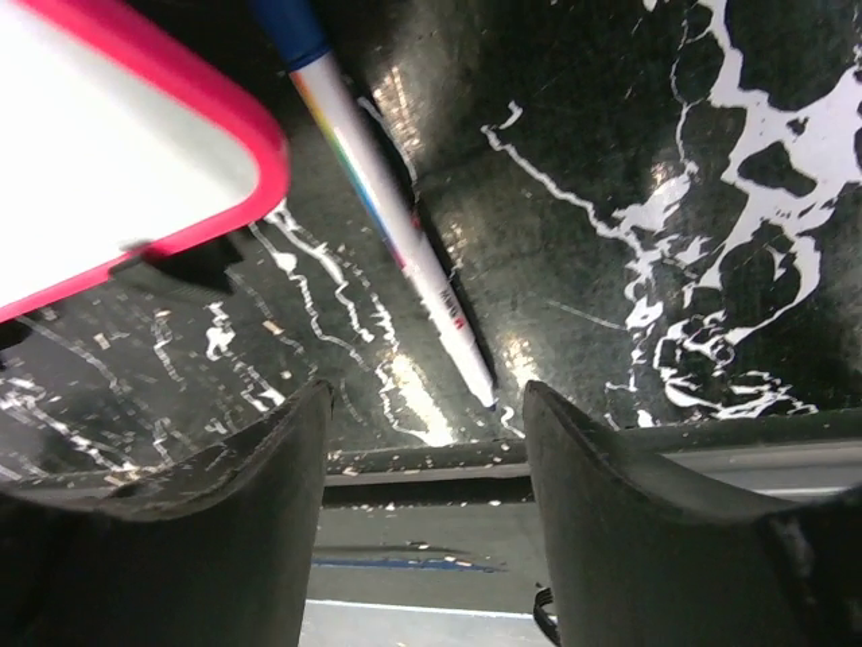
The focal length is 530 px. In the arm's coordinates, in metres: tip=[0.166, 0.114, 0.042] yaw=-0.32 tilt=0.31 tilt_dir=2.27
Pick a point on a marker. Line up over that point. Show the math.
Marker: pixel (288, 20)
Where the gripper would land: (452, 337)
Gap right in the picture ≈ -0.036 m
Gap up in the picture ≈ 0.088 m
Picture right, in the arm's axes = (cos(yaw), sin(yaw)) = (cos(-0.32), sin(-0.32)) = (0.949, -0.315)
Picture up, in the arm's axes = (-sin(yaw), cos(yaw)) = (0.315, 0.949)
Move = gap right × picture right + gap up × picture up = -0.036 × (0.949, -0.315) + 0.088 × (0.315, 0.949) = (-0.006, 0.095) m
Target = tip + move = (0.166, 0.114) + (-0.006, 0.095) = (0.160, 0.209) m
Distance to move = √((-0.006)² + 0.095²) = 0.095 m
Lined up before the move (within 0.02 m)? 0.095 ≥ 0.02, so no
